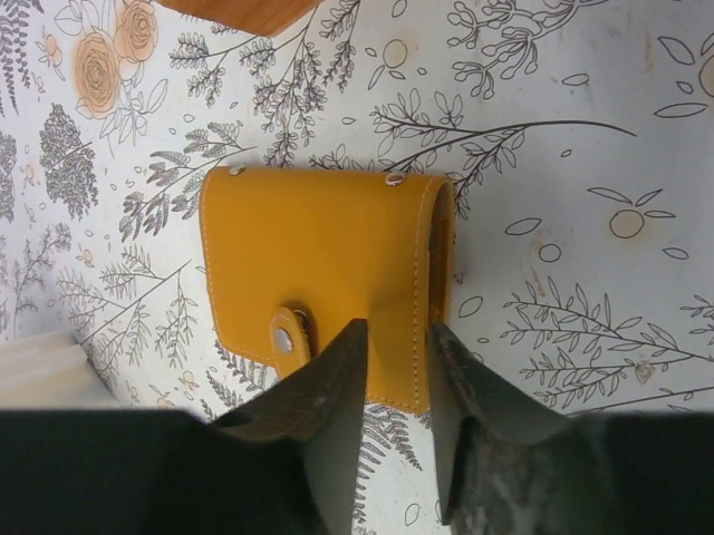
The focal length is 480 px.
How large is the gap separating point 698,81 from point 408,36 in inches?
3.30

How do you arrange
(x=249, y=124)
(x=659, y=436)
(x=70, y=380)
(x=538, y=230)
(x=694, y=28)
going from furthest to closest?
(x=70, y=380) → (x=249, y=124) → (x=538, y=230) → (x=694, y=28) → (x=659, y=436)

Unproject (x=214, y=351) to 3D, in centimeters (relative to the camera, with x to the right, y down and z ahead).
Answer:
(-6.8, 4.1, 23.8)

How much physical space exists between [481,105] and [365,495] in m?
0.157

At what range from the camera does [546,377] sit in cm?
14.5

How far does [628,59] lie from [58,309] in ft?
1.116

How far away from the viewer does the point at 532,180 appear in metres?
0.138

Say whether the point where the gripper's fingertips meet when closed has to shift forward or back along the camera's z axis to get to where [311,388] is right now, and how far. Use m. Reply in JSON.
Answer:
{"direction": "back", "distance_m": 0.057}

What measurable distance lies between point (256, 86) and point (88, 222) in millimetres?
149

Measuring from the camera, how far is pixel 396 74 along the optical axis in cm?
15.7

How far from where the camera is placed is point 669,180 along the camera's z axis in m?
0.117

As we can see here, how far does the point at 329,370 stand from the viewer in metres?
0.102

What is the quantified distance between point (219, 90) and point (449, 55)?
0.104 metres

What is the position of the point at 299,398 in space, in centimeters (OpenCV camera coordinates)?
(-1.0, 2.3, 8.6)

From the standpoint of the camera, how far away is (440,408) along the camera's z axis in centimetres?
11.2

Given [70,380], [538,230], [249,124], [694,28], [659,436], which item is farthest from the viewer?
[70,380]

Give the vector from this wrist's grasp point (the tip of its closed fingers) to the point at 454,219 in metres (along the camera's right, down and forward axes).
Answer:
(0.019, -0.035, 0.003)

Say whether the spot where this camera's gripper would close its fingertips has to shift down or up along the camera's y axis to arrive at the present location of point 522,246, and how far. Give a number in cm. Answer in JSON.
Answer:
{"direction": "up", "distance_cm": 2.6}

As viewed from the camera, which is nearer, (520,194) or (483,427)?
(483,427)

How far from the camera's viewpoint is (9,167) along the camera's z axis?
1.069ft

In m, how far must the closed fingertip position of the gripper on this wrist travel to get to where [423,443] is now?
0.055

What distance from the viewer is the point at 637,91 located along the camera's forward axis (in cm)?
11.8

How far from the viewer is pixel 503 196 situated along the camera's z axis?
0.144m

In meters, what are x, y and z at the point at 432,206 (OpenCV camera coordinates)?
(0.021, -0.017, 0.135)

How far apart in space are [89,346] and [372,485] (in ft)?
0.679

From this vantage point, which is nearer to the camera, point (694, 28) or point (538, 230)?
point (694, 28)

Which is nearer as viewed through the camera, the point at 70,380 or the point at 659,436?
the point at 659,436
